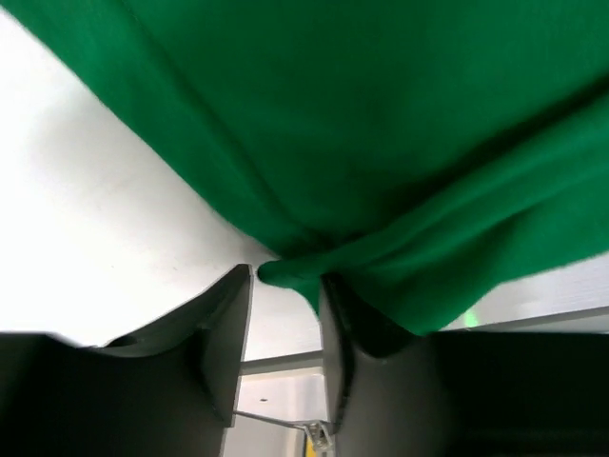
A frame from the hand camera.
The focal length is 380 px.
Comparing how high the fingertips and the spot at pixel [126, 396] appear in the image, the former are higher.
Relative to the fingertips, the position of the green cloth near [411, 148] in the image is higher.
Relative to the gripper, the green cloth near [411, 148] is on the right.
